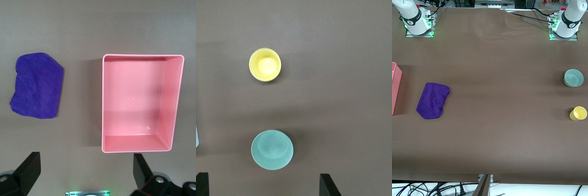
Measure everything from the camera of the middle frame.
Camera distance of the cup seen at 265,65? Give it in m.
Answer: About 0.524 metres
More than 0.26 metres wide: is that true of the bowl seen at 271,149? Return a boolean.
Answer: False
